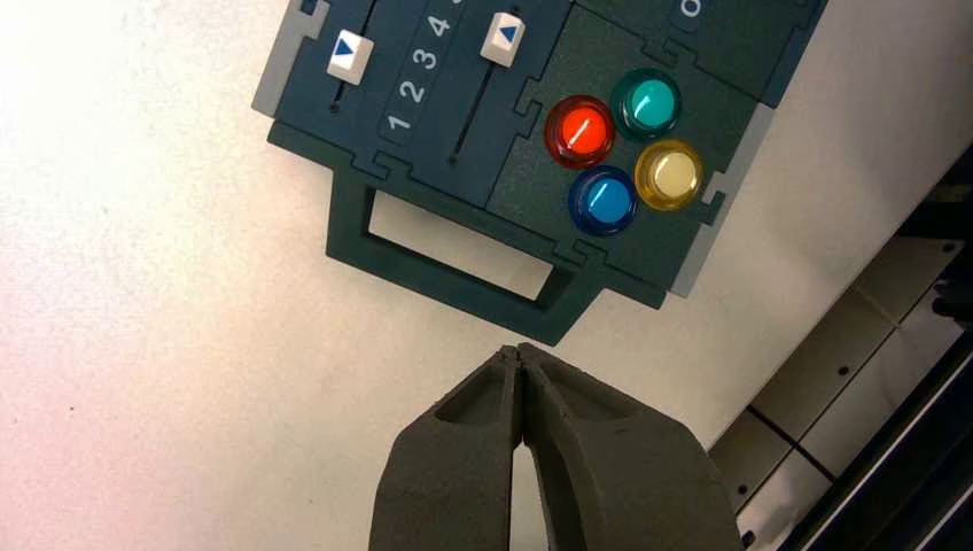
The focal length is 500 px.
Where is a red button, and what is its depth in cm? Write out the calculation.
Location: (578, 129)
Edges: (580, 95), (580, 169)
Size in pixels = 169 - 95 = 74 px
Real size ≈ 3.3 cm
Depth = focal length * real size / size in pixels = 500 * 3.3 / 74 = 22.3 cm
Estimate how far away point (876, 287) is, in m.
0.461
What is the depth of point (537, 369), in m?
0.115
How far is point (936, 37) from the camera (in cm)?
32.9
